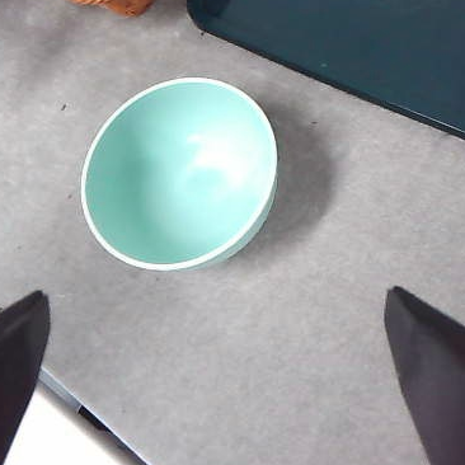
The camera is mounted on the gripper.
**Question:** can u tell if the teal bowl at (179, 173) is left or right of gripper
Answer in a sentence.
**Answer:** With the gripper as reference, the teal bowl at (179, 173) sits to the left.

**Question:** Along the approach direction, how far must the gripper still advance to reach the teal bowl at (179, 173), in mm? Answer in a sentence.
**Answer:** Counting only the direction the gripper points, the teal bowl at (179, 173) is ahead of the jaw tips by 256 millimeters.

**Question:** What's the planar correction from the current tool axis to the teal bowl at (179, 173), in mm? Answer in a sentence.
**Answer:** To center the teal bowl at (179, 173) on the tool axis, the gripper moves 26 millimeters to the left and 70 millimeters down.

